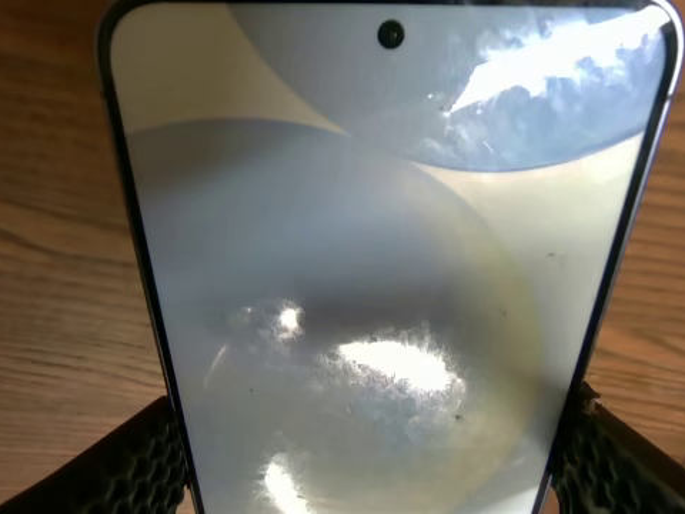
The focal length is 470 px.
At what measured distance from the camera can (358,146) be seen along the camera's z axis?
0.063 meters

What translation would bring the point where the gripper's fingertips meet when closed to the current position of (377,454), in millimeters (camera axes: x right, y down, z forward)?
(6, 3, -8)

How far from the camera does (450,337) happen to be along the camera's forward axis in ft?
0.250

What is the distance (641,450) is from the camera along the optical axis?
0.071 meters

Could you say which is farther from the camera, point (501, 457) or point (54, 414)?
point (54, 414)

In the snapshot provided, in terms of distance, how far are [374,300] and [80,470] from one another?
0.157 feet

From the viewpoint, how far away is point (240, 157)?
0.211 feet

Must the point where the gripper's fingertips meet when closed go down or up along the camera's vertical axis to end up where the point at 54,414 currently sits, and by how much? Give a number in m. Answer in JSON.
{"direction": "down", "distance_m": 0.023}

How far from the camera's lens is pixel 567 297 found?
0.073m

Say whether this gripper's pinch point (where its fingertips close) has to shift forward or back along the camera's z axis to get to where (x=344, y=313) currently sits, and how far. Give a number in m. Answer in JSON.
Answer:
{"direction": "back", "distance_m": 0.021}

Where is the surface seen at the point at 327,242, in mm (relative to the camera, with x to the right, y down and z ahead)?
(-2, -2, 69)

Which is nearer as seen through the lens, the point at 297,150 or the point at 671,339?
the point at 297,150

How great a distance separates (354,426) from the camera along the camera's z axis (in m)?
0.084

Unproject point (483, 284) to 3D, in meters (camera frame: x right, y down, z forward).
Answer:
(0.022, 0.004, 0.072)

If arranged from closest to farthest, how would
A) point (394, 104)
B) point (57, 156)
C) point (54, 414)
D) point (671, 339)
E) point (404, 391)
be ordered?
point (394, 104) → point (404, 391) → point (57, 156) → point (54, 414) → point (671, 339)

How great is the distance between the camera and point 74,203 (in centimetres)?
13.5

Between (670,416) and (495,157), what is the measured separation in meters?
0.252

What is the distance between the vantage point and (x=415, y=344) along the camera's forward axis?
0.251 feet

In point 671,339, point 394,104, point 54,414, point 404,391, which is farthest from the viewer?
point 671,339

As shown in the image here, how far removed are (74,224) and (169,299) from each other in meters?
0.084

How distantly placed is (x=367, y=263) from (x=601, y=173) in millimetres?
36

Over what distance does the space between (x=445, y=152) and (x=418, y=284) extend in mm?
21

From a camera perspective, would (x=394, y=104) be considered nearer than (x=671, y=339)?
Yes

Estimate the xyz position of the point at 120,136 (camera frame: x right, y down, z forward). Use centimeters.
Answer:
(-3.0, -1.6, 6.4)

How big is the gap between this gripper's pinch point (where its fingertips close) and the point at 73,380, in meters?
0.118

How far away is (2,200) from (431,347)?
0.417ft

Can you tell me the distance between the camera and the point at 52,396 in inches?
6.50
